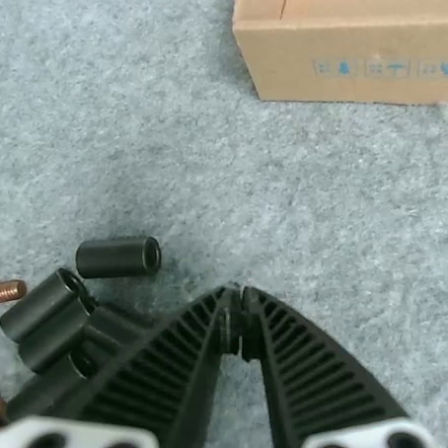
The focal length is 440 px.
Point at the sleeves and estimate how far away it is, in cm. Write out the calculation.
Location: (119, 257)
Edge pixels: (75, 260), (160, 254)
Size in pixels = √((160 − 75)² + (260 − 254)²) = 85 px
Actual size ≈ 3.8 cm
Distance = focal length × actual size ÷ size in pixels = 440 × 3.8 ÷ 85 = 19.7 cm
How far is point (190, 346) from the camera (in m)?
0.101
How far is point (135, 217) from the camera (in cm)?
22.0
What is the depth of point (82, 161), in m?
0.241
